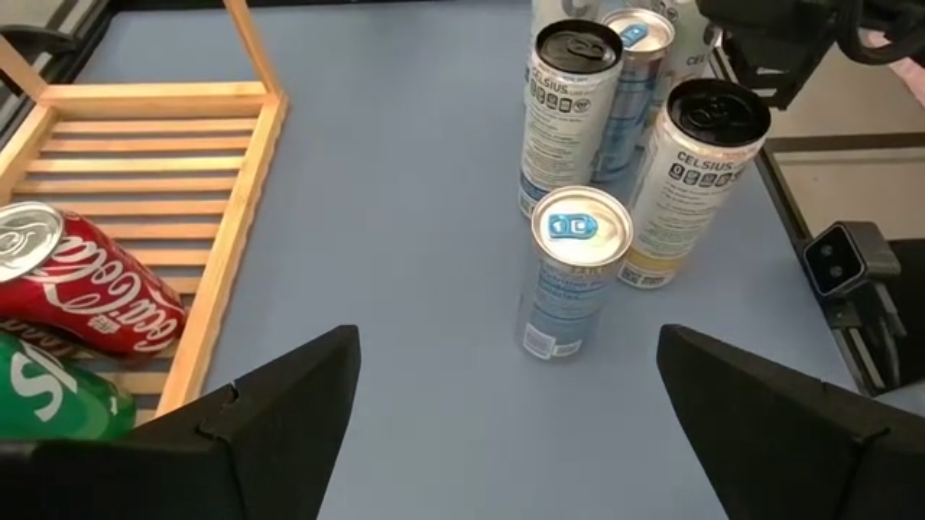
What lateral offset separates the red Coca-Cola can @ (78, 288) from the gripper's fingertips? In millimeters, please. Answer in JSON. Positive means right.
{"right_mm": -229}
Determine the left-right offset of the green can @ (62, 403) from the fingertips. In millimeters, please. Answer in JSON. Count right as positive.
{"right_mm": -228}
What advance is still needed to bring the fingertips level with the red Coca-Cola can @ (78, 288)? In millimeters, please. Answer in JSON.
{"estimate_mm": 143}
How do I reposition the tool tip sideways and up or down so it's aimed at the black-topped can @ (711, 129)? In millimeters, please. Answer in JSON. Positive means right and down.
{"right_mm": 121, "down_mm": -38}
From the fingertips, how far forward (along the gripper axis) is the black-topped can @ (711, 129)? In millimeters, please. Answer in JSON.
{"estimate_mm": 165}
